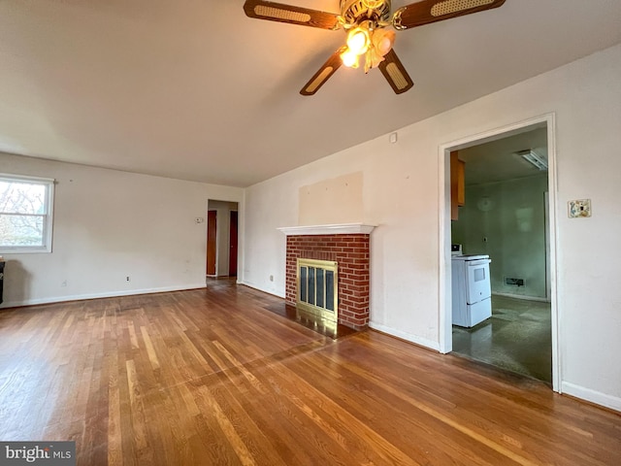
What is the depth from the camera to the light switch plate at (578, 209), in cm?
184.1
